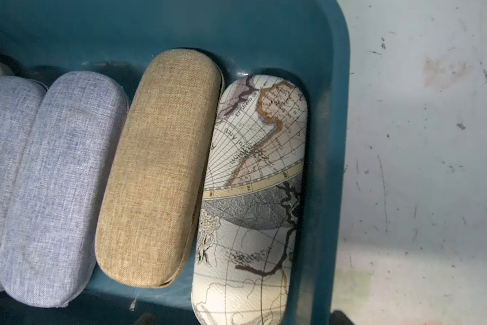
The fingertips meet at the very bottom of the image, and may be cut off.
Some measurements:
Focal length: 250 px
Which direction, left or right, aligns the end effector with the dark teal plastic tub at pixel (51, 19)?
A: right
B: left
B
How far ahead, along the approach direction, is the dark teal plastic tub from the gripper fingers?
A: 29.7cm
B: 15.3cm
B
Am I supposed to move up or down in my camera frame to point at the dark teal plastic tub?
A: down
B: up
B
